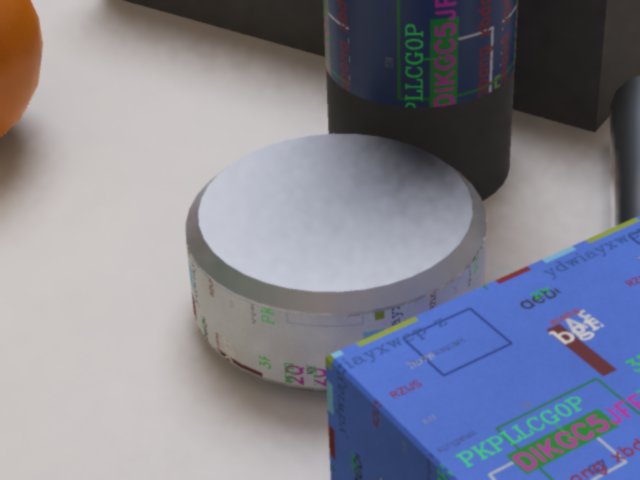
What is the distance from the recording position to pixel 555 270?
33.4cm

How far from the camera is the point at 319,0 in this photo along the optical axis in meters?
0.55

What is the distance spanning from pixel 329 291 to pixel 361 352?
0.08 meters

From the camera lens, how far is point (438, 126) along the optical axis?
458 mm

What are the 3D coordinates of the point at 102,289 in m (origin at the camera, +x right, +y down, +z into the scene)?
(-0.066, 0.015, 0.452)

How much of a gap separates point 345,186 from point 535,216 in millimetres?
76

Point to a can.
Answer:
[327, 249]

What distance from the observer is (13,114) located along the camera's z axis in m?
0.49

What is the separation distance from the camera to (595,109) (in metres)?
0.51

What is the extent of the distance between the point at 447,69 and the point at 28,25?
0.465 feet

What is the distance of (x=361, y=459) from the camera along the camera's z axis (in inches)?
12.48

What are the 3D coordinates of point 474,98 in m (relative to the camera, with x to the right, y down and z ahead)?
(0.047, -0.043, 0.456)

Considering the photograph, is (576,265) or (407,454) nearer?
(407,454)

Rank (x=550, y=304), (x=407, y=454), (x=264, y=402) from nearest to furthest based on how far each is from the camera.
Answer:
1. (x=407, y=454)
2. (x=550, y=304)
3. (x=264, y=402)

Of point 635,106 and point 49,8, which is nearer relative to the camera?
point 635,106

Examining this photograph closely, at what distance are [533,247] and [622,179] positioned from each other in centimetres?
3.4

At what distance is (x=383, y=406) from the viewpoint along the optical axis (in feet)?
0.98

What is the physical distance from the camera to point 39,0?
60.7 cm
